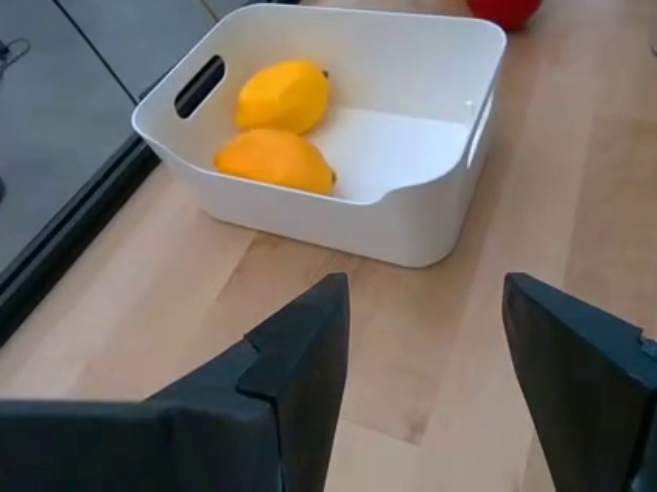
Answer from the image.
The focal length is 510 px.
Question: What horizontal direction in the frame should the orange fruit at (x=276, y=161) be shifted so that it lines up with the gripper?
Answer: right

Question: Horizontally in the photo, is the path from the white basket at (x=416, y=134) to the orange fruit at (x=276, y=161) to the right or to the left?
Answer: left

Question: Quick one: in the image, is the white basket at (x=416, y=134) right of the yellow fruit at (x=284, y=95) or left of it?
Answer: right

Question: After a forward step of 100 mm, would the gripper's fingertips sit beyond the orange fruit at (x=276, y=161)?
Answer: no

